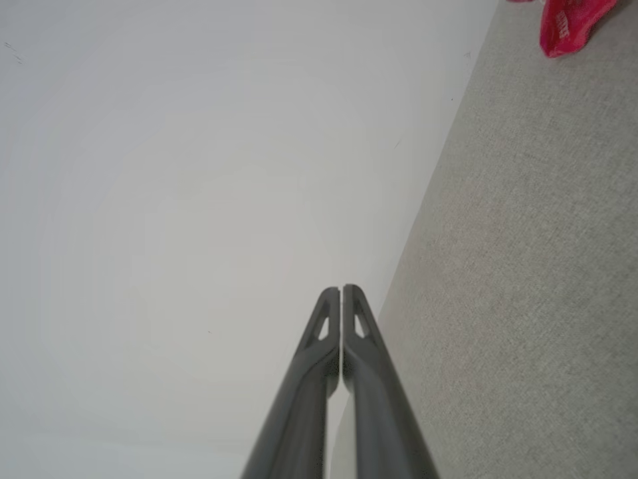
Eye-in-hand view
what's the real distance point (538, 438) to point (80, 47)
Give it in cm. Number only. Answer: 68.3
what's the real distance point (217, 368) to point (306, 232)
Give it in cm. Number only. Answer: 40.7
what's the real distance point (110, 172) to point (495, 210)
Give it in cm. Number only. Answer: 58.9
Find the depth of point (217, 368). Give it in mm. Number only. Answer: 775
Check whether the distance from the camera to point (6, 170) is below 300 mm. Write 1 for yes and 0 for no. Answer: 0
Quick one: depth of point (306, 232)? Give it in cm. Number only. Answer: 65.1
